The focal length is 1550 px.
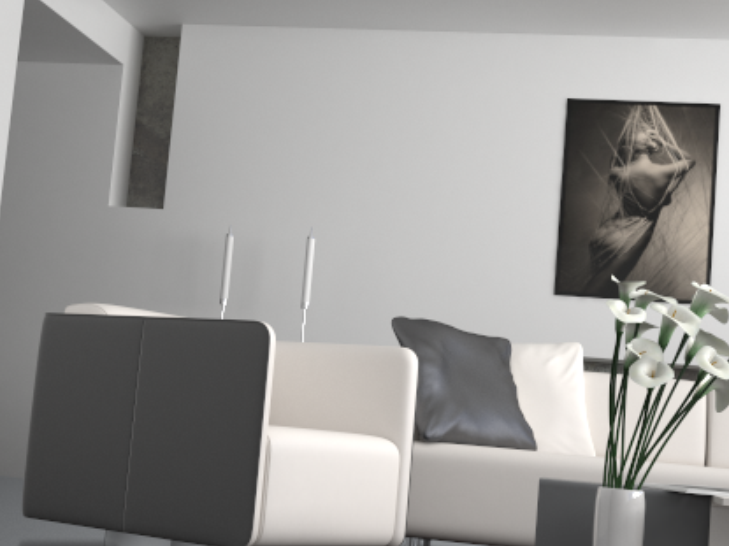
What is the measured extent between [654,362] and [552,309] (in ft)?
14.5

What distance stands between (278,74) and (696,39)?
2144 millimetres

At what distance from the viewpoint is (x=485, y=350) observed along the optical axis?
18.8 feet

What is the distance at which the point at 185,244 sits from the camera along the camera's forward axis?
8.14 m

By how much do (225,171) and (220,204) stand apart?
18cm

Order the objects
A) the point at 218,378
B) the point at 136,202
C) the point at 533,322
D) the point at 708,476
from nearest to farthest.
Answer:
the point at 218,378
the point at 708,476
the point at 533,322
the point at 136,202

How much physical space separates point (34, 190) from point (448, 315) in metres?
2.36

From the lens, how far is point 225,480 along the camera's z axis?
4149mm

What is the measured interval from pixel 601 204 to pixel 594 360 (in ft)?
2.62

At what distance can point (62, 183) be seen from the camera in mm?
8303

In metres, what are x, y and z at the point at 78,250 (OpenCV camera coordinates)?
(-1.54, -0.12, 8.24)

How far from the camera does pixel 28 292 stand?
27.1 ft

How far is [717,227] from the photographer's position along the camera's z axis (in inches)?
303

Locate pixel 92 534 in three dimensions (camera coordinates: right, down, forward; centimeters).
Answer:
(-85, 81, 478)

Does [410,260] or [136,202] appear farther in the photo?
[136,202]

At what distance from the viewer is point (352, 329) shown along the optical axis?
7933 mm

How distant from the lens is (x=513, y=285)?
25.7 feet

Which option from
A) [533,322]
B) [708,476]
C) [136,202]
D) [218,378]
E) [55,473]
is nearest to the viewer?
[218,378]

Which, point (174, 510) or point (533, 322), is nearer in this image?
point (174, 510)

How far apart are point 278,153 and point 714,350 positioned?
4.94 m

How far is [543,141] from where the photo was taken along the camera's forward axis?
788 cm

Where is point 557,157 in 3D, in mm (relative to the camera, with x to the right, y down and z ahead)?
(970, -587, 7860)
